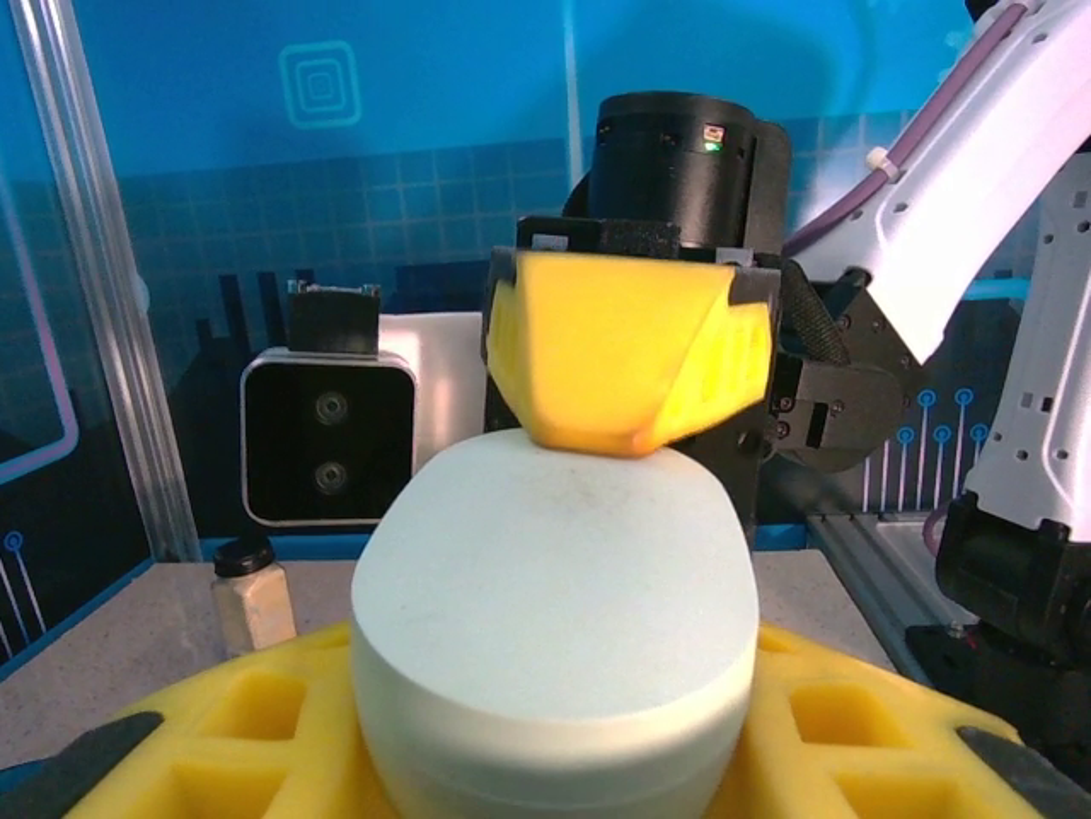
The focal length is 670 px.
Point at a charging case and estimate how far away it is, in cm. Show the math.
Pixel: (554, 604)
Edges: (353, 624), (757, 624)
Apparent span = 757 - 353 = 404 px
Real span: about 3.7 cm
Depth = focal length * real span / apparent span = 670 * 3.7 / 404 = 6.1 cm
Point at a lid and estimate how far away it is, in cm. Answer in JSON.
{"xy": [244, 555], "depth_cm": 49.4}
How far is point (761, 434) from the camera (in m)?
0.160
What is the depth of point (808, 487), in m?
0.710
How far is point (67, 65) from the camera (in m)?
0.640
